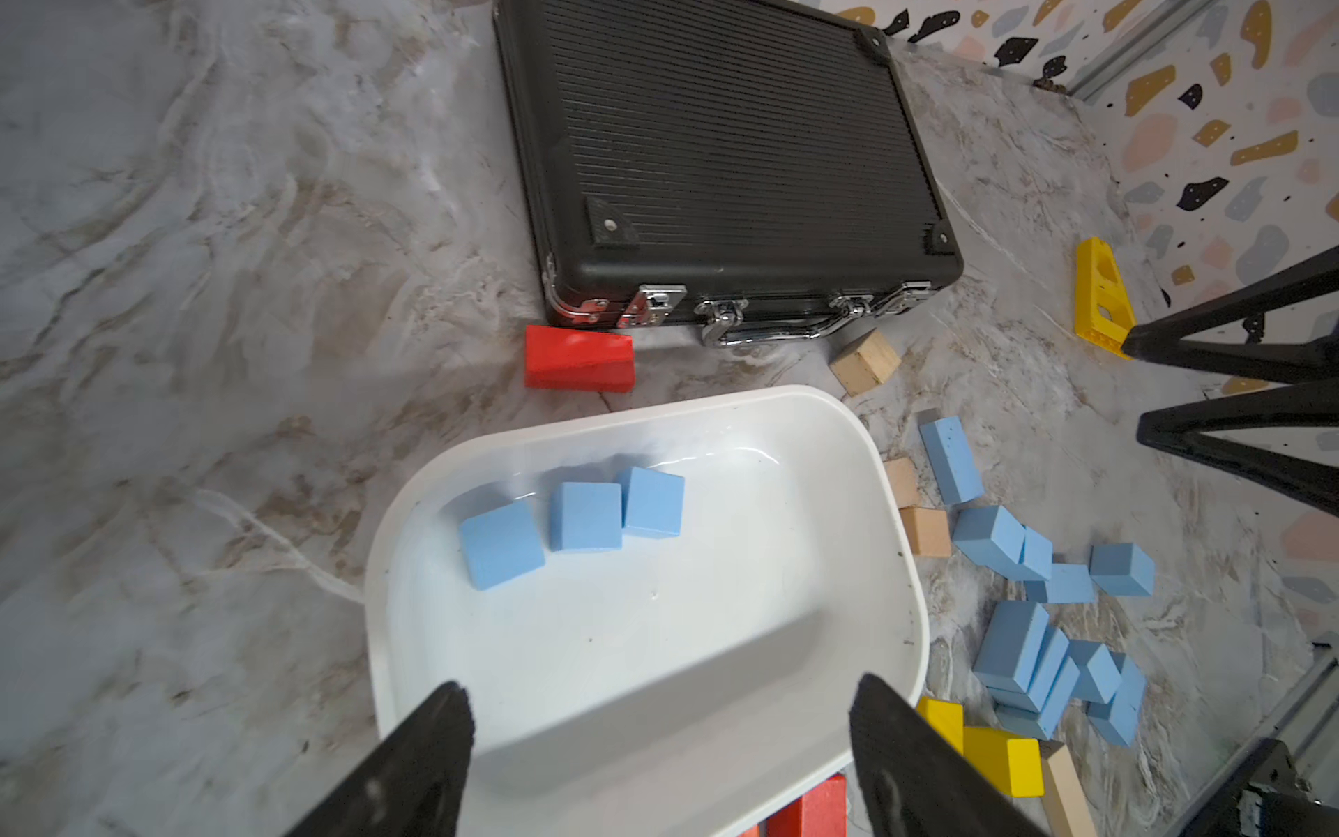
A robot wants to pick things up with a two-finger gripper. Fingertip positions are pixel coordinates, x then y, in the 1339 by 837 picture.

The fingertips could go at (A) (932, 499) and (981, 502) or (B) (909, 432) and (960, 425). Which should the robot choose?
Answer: B

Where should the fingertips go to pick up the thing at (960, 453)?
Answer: [[914, 471], [972, 442]]

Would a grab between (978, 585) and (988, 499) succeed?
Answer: Yes

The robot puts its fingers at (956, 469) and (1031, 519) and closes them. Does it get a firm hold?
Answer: No

